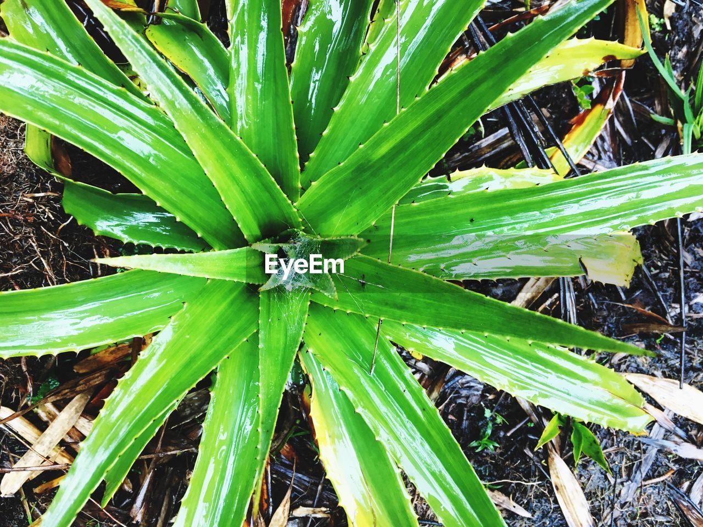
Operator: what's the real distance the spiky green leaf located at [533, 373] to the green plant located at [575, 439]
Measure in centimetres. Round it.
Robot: Roughly 24cm
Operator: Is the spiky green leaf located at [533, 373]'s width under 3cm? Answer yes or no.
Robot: No
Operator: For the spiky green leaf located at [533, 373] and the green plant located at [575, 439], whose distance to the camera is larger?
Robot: The green plant
